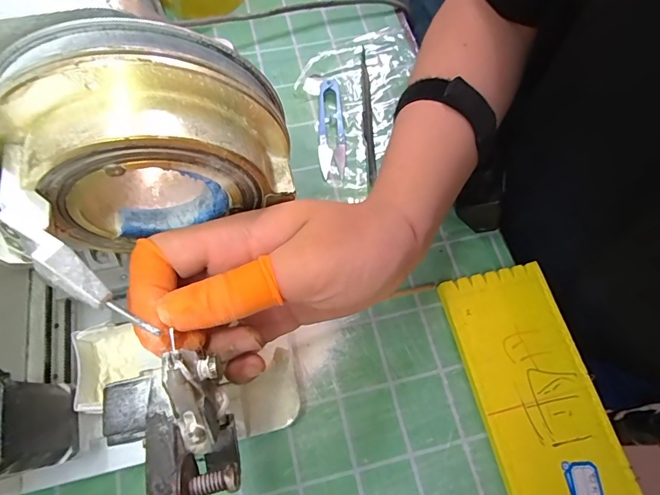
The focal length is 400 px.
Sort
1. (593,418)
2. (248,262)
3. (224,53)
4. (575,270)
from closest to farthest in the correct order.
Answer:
(224,53)
(248,262)
(593,418)
(575,270)

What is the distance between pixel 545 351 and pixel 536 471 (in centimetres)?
7.9

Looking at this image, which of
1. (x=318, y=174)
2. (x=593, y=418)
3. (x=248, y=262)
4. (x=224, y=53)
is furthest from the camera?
(x=318, y=174)

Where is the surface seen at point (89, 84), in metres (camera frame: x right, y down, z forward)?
(-0.081, -0.055, 0.137)

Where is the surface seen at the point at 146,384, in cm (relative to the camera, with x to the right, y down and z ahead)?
(-7.8, 5.8, 17.2)

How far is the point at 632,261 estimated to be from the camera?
0.938ft

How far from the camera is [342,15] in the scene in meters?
0.428

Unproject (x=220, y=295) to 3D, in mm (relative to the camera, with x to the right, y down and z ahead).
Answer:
(-45, 20, 168)

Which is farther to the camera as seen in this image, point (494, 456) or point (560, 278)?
point (560, 278)

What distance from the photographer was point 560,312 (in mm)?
301

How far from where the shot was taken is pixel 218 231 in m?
0.181

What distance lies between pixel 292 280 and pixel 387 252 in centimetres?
4.8

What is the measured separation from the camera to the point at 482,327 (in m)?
0.295

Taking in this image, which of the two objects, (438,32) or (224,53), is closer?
(224,53)

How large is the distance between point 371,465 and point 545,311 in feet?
0.553

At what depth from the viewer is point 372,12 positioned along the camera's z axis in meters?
0.433

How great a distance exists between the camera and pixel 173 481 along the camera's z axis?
149 mm

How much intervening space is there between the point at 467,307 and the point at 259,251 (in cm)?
18.6

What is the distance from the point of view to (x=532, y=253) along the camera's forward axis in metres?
0.316

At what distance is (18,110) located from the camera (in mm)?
139

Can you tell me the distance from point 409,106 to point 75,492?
0.339 meters

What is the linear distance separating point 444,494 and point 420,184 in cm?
20.4
